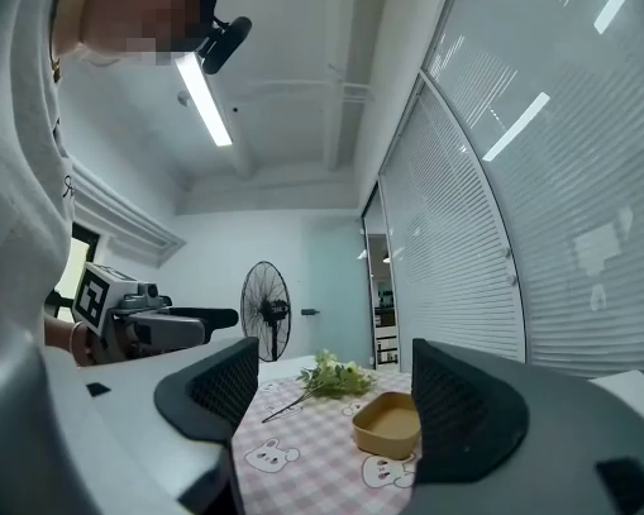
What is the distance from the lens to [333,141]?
99.58 inches

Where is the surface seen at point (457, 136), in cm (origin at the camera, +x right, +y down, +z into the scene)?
(65.6, -58.4, 70.0)

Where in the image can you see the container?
(386, 421)

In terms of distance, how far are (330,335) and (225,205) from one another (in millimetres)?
2537

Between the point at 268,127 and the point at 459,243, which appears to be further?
the point at 268,127

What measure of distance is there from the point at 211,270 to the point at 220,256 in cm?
23.7

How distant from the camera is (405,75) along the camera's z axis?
3.280 ft

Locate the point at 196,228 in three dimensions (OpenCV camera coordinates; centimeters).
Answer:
(-200.1, -44.2, 274.0)

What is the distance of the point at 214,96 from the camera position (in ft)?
4.436

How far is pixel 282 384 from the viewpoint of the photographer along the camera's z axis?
1.933 feet

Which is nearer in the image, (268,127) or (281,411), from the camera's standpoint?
(281,411)

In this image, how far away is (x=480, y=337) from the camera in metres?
0.635

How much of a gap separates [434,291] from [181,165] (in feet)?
12.931

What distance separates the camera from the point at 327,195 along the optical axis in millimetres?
2945

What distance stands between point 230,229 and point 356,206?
6.408 ft

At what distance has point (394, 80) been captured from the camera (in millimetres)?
1194

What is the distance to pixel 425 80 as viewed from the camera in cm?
79.7

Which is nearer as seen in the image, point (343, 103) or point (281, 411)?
point (281, 411)
